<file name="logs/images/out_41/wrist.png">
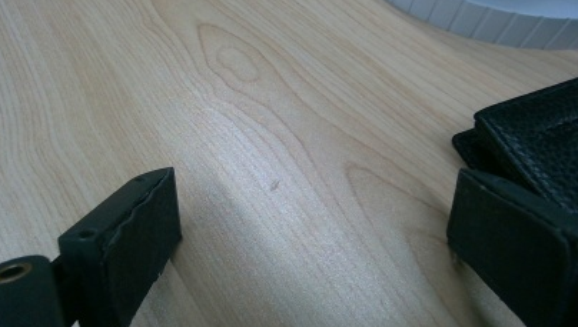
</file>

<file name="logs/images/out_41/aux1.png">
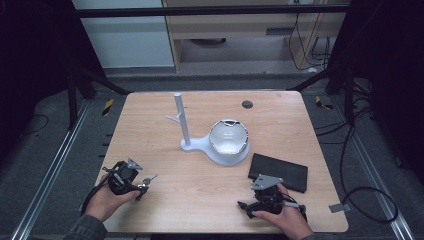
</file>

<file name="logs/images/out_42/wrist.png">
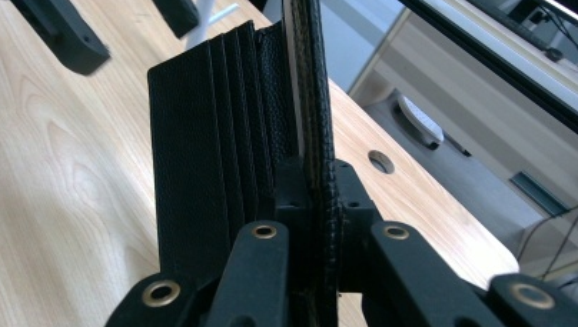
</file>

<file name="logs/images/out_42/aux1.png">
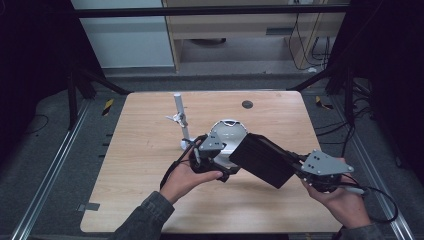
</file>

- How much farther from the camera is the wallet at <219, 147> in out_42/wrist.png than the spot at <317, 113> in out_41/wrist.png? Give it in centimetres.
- 4.6cm
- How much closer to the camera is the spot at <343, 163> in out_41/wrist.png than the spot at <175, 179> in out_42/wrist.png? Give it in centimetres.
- 7.2cm
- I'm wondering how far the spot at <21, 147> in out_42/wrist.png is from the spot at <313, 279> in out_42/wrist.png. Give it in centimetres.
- ~31.1cm
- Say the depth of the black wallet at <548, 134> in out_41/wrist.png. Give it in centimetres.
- ~9.5cm
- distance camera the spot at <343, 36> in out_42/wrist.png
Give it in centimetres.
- ~156.4cm
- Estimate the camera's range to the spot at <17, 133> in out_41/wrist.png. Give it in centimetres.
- ~11.7cm
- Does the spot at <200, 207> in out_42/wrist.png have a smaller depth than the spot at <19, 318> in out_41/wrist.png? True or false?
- False
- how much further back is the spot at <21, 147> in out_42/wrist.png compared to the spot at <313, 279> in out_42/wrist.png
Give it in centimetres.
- ~19.0cm
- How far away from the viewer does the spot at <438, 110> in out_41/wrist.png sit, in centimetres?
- ~12.2cm
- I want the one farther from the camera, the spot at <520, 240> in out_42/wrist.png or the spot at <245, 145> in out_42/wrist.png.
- The spot at <520, 240> in out_42/wrist.png
